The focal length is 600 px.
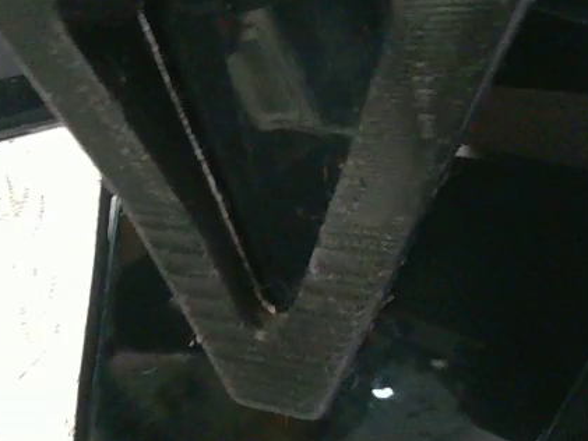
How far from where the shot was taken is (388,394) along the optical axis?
93 millimetres

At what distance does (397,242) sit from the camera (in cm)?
6.8

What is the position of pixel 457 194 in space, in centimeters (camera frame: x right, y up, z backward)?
(2.1, 0.3, -8.1)

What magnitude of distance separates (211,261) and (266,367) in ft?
0.059

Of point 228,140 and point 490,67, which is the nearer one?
point 490,67

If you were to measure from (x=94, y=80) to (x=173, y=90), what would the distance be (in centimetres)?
1.1

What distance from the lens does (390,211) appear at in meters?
0.065

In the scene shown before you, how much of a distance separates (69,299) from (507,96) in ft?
0.546

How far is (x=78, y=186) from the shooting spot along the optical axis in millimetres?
203

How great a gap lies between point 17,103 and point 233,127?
0.151 meters

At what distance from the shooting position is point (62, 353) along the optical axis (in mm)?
197

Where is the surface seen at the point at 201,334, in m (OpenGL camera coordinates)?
(-0.013, -0.016, -0.084)

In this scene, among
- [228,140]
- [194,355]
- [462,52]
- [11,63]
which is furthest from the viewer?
[11,63]

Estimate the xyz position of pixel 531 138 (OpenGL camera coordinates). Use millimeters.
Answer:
(29, 10, -76)

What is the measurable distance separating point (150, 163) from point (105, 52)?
14 mm

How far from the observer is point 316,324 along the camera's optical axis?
7.8 cm

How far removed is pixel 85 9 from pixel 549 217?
0.203 feet

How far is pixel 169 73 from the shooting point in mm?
73

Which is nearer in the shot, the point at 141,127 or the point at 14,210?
the point at 141,127

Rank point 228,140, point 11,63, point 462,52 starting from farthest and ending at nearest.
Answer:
point 11,63, point 228,140, point 462,52

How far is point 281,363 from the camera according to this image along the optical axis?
0.272 feet

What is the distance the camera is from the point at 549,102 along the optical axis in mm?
74

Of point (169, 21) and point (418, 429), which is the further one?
point (418, 429)
